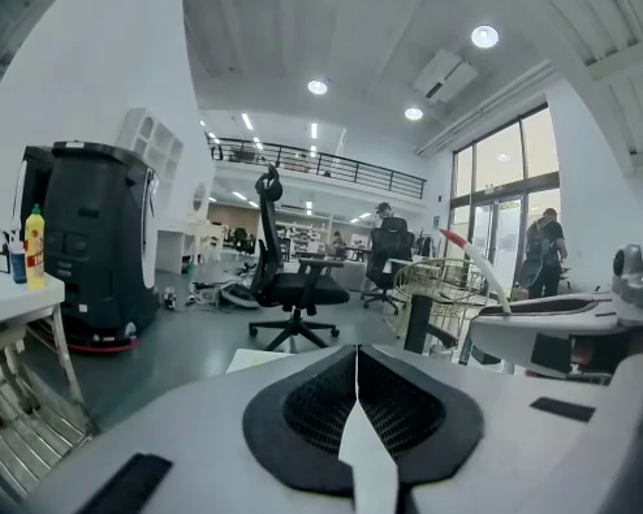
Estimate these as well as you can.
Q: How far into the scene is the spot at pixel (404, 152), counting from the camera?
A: The spot at pixel (404, 152) sits about 588.5 cm away.
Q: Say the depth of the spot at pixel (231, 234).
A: About 643.8 cm.
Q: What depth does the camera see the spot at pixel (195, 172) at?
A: 322.9 cm or so.
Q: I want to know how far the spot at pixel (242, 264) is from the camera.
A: Around 418.3 cm.
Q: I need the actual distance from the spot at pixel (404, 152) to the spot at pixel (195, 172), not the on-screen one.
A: Roughly 614.5 cm.
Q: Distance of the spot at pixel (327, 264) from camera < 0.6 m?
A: no
